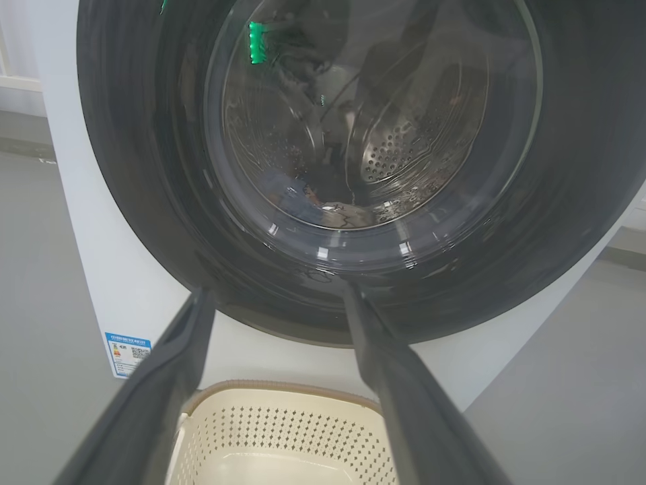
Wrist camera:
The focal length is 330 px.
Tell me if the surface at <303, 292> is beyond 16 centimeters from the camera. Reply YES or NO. YES
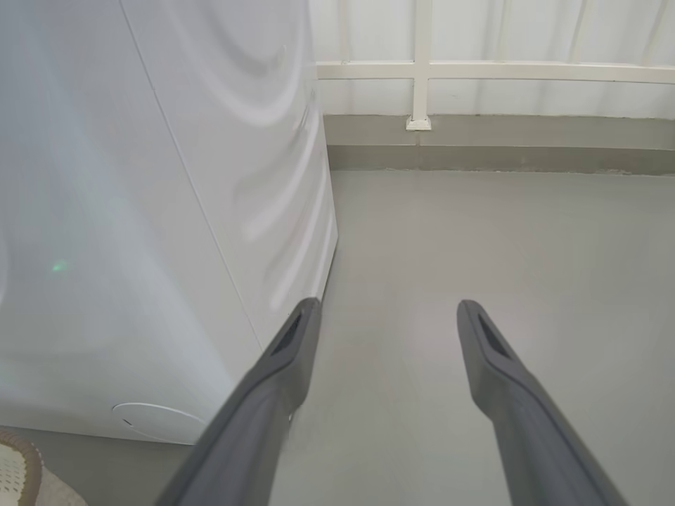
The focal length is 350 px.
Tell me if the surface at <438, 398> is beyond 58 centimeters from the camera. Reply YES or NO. NO
